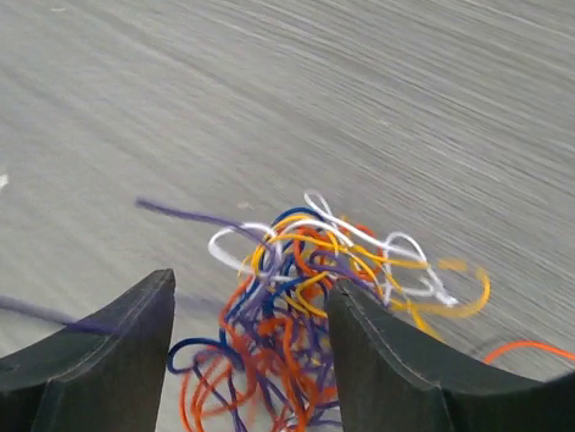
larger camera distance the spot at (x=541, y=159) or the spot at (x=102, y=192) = the spot at (x=102, y=192)
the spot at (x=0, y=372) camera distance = 69 mm
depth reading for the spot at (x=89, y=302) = 260 mm
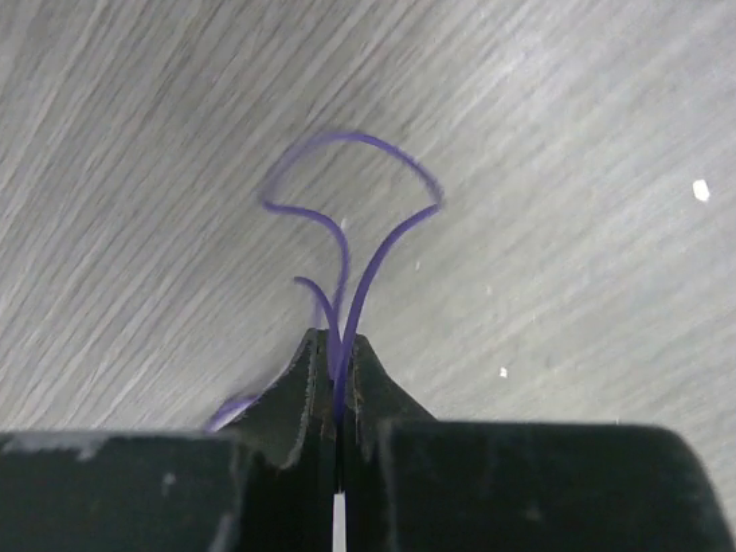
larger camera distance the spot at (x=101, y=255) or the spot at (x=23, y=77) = the spot at (x=101, y=255)
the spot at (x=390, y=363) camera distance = 181 mm
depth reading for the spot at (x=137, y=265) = 161 mm
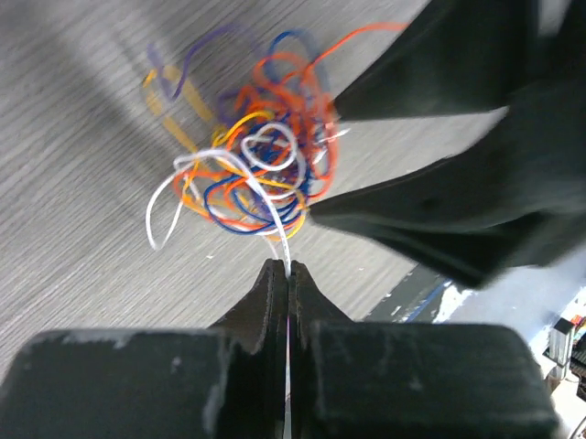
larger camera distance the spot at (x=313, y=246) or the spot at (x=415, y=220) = the spot at (x=313, y=246)
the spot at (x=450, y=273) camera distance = 144 mm
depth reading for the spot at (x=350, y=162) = 259 mm
